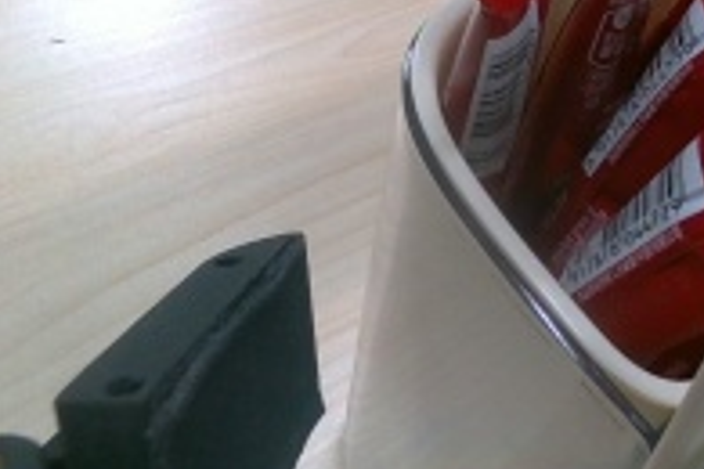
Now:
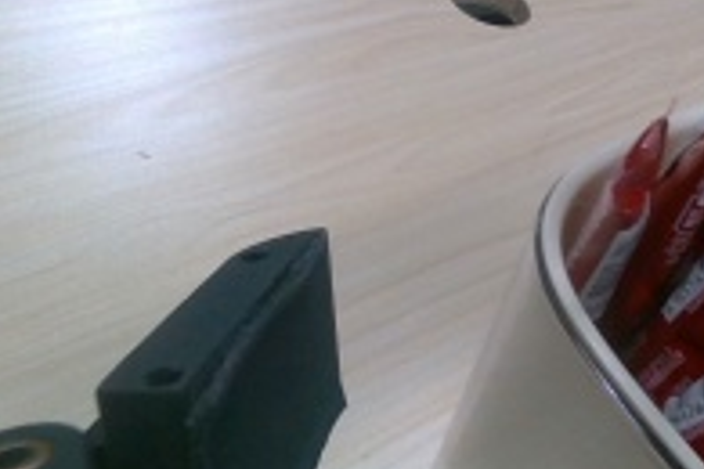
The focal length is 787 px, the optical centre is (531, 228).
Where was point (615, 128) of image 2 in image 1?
hidden
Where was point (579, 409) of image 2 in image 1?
[456, 268]
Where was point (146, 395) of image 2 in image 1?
on the gripper
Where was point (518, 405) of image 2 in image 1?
[403, 274]
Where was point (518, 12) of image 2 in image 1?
out of view
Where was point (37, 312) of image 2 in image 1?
out of view
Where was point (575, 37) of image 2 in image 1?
out of view
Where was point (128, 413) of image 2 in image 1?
on the gripper
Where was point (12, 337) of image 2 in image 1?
out of view
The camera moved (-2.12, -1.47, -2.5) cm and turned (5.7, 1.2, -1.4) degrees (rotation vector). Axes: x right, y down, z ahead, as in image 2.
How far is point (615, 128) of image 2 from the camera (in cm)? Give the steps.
In image 1: hidden, so can't triangulate
Estimated depth ≈ 41.1 cm
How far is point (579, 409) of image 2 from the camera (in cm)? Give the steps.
In image 1: (456, 268)
Lens distortion: small
Corrected for the turn = (456, 268) rotated by (-5.7, -1.2, 1.4) degrees = (437, 345)
Parallax in x = 437 − 579 = -142 px
Pixels from centre = 437 − 531 = -94 px
Depth = (focal length × move right − pixels from centre × move ahead) / parallax = (787 × (-2.12) − (-94) × (-2.5)) / (-142) = (-1668.44 − 235) / (-142) = -1903.44 / (-142) = 13.4 cm
